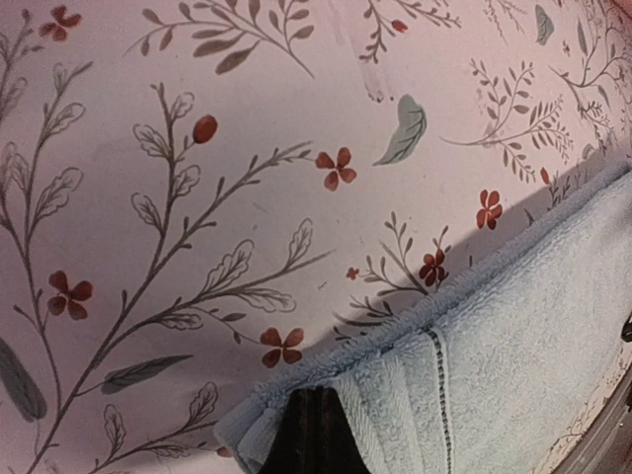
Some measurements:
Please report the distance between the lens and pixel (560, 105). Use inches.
Roughly 5.4 inches

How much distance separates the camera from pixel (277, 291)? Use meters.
Roughly 0.093 meters

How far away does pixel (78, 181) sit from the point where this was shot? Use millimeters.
Roughly 71 millimeters

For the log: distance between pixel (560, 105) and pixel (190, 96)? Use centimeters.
Roughly 17.8 centimeters

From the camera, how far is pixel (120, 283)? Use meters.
Roughly 0.077 meters

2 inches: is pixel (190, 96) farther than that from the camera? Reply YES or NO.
YES

